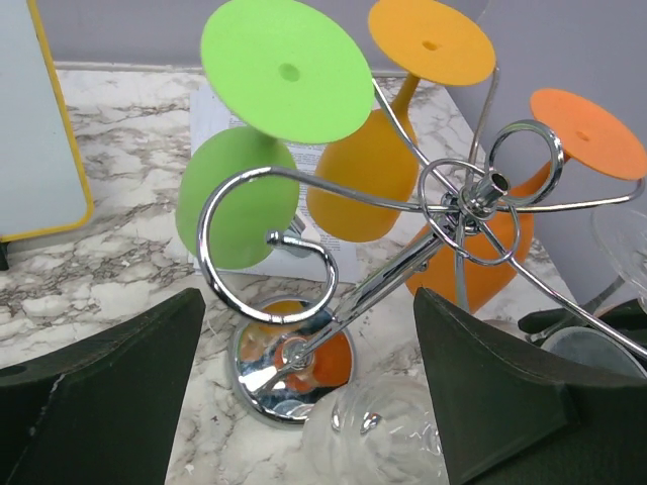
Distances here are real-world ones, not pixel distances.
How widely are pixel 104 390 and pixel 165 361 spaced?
0.102 ft

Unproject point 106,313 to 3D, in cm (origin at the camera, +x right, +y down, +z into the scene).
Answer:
(-22.8, 6.9, 40.7)

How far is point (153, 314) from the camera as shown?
0.374 ft

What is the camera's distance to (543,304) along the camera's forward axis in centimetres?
62.0

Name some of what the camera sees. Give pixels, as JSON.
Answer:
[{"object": "wine glass rack", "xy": [465, 197]}]

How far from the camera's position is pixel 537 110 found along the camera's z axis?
0.721 ft

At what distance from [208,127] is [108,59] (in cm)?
17.8

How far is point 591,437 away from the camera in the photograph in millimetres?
54

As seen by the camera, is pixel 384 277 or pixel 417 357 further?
pixel 417 357

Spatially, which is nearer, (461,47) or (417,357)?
(461,47)

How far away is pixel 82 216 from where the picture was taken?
410 mm

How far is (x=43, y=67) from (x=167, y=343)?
1.190 ft

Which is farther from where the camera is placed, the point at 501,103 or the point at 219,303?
the point at 501,103

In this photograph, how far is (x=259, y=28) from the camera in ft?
0.546

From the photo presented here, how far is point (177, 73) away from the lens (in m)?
0.597

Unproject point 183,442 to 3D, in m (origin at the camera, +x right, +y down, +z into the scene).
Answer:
(-0.138, 0.187, 0.377)

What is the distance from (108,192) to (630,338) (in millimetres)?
507

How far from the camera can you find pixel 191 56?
0.608 meters
